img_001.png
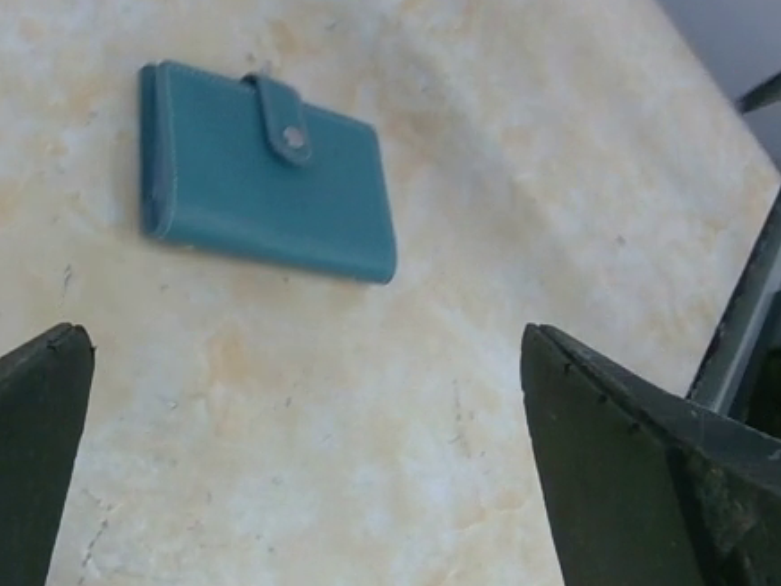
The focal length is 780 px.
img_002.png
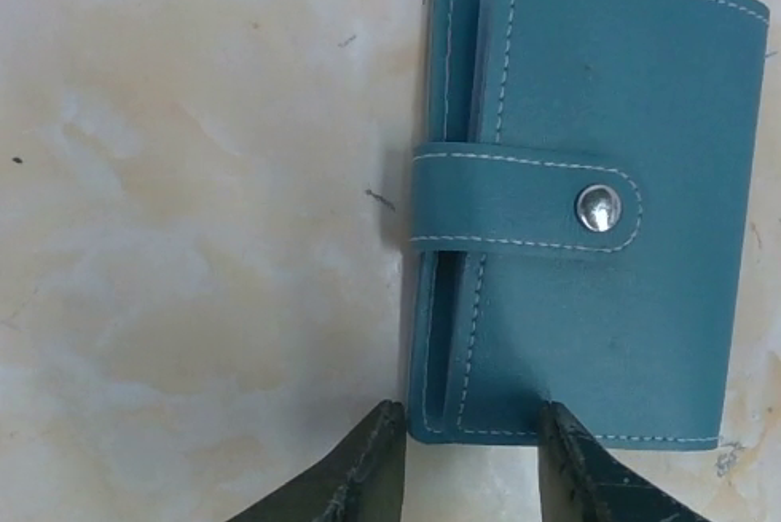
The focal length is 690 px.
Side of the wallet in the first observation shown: left.
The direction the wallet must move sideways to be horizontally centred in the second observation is left.
